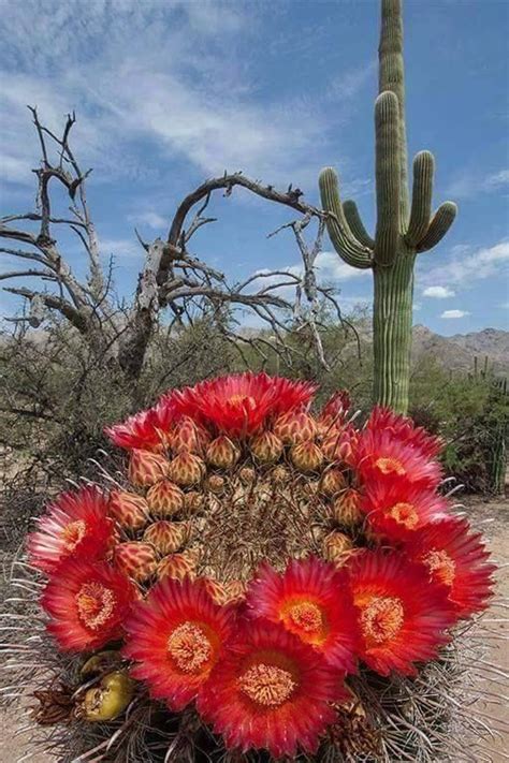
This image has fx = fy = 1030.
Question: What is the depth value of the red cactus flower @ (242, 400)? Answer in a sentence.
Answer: Looking through the camera, the red cactus flower @ (242, 400) is about 17 in away.

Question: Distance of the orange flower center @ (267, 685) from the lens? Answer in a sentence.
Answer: The orange flower center @ (267, 685) is at a depth of 15 in.

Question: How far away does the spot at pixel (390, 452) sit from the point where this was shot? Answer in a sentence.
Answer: The camera sees the spot at pixel (390, 452) at a depth of 17 in.

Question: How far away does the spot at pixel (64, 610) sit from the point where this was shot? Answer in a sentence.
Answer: Measured from the camera, the spot at pixel (64, 610) is 16 in away.

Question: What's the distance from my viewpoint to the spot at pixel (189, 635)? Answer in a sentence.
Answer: Looking through the camera, the spot at pixel (189, 635) is about 15 in away.

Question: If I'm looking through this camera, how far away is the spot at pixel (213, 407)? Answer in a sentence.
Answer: The distance between the lens and the spot at pixel (213, 407) is 17 in.

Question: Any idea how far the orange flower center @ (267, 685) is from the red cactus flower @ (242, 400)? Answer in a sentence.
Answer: The 3D distance between the orange flower center @ (267, 685) and the red cactus flower @ (242, 400) comes to 5 in.

